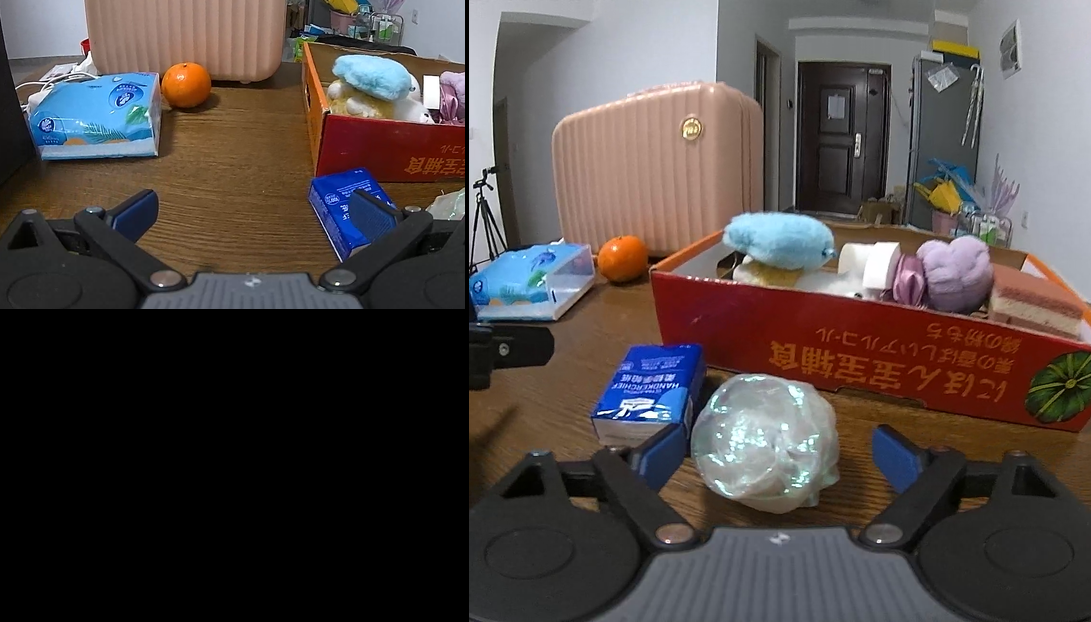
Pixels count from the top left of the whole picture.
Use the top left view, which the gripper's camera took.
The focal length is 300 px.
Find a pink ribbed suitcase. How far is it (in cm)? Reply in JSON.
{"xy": [184, 4], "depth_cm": 37.7}
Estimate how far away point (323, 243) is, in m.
0.20
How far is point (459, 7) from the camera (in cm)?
113.4
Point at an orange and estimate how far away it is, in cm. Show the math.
Location: (186, 85)
Edges: (182, 63), (191, 108)
Span in the image = sqrt((191 - 182)^2 + (108 - 63)^2) = 46 px
Real span ≈ 5.8 cm
Depth = focal length * real span / span in the image = 300 * 5.8 / 46 = 37.8 cm
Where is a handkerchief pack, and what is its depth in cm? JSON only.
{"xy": [340, 203], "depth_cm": 20.8}
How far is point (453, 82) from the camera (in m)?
0.31
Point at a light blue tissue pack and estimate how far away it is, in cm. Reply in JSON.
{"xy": [96, 117], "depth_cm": 25.8}
